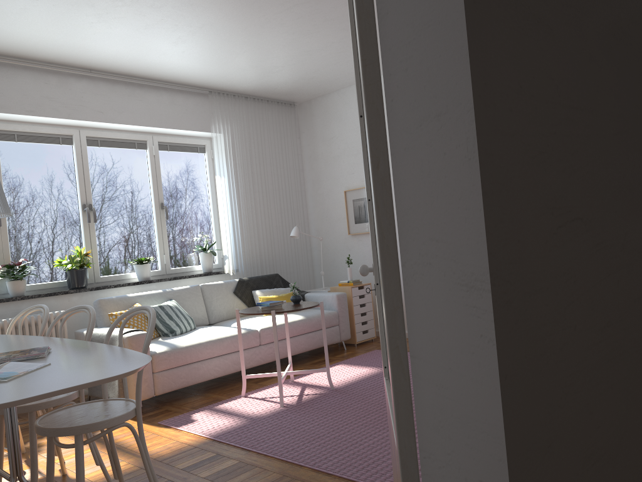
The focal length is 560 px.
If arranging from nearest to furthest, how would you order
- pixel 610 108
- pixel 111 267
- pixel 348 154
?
pixel 610 108, pixel 111 267, pixel 348 154

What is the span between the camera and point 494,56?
1.84ft

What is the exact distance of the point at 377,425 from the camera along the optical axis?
3.34 metres

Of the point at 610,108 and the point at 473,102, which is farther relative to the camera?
the point at 610,108

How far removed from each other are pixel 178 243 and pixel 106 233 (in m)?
0.80

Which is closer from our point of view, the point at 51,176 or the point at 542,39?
the point at 542,39

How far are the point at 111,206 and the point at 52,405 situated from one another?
3.19 meters

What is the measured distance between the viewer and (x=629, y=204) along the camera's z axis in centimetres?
87

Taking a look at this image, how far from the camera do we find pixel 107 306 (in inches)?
187

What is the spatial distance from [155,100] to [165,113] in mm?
163

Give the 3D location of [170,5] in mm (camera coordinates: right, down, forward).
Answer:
(-1064, -1737, 3939)

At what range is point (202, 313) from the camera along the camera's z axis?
17.6ft

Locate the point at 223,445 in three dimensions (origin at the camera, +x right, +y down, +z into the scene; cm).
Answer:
(-57, 114, 327)

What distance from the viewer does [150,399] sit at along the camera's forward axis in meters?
4.53

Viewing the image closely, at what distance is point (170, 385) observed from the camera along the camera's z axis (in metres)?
4.25

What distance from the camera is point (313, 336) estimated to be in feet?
17.7

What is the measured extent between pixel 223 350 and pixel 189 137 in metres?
2.64

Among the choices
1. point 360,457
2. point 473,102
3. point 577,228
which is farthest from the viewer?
point 360,457

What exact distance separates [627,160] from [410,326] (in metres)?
0.54

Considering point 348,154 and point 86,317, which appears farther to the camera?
point 348,154

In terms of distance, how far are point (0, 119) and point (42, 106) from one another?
355mm

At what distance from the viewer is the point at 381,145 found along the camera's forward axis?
0.59 meters

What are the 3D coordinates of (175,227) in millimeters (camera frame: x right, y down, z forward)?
(-1557, -249, 5963)
